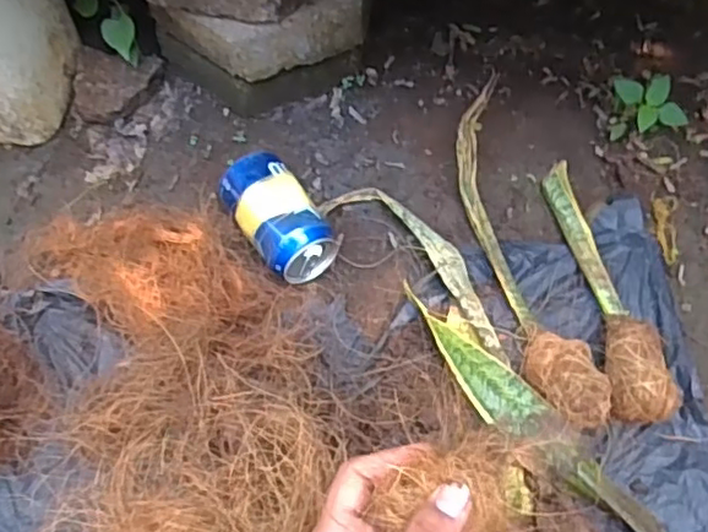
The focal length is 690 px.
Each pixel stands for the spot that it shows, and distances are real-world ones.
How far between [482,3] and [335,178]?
0.261 m

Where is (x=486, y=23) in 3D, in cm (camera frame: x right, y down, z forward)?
(14.0, -25.5, 73.3)

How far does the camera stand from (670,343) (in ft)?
1.879

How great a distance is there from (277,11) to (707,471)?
502mm

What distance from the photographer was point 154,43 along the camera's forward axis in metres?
0.708

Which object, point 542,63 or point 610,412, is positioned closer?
point 610,412

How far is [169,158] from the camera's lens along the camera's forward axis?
700mm

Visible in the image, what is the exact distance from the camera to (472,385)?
0.561 m

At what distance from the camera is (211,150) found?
0.700m

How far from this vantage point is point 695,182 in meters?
0.645

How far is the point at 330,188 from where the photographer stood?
668mm

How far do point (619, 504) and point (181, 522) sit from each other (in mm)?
320

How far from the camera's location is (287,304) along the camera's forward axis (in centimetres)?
60.0

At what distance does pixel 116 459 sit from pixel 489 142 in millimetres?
436

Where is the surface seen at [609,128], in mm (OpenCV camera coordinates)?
(246, -133, 670)

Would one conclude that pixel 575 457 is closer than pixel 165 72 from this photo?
Yes

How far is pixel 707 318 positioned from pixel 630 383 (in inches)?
4.55

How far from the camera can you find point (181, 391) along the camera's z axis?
520mm

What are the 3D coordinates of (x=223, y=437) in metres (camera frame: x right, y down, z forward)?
(-0.093, 0.122, 0.494)

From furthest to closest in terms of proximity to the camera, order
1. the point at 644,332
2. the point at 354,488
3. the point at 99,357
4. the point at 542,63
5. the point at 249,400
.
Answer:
the point at 542,63 > the point at 99,357 > the point at 644,332 > the point at 249,400 > the point at 354,488

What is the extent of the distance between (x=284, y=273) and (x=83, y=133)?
290 millimetres

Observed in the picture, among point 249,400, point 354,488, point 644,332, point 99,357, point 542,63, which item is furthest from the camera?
point 542,63
